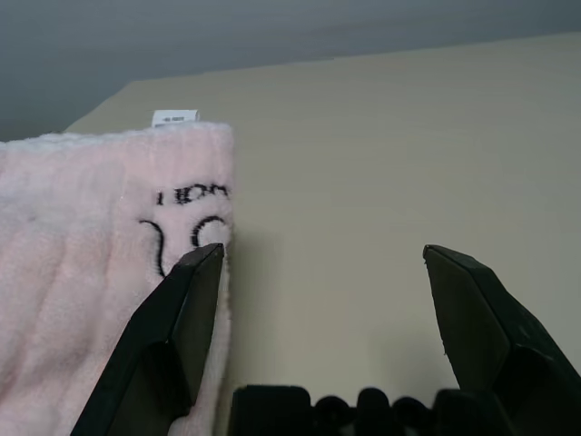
Prompt: Is pixel (197, 113) nearer to the point the photo was taken from than pixel (319, 362)? Answer yes or no.
Response: No

Prompt: Give the depth of pixel (565, 285) relative to the camera. (Unit: inches) Digits only.
Response: 7.4

Prompt: In this picture, how far from the camera is pixel (325, 151)? (Unit: inches) Digits only.
Response: 14.5

Prompt: farther from camera: pixel (410, 366) or pixel (160, 314)?
Response: pixel (410, 366)

Prompt: Looking at this photo, what's the depth of pixel (394, 191)? (Unit: inches) Digits only.
Response: 11.3

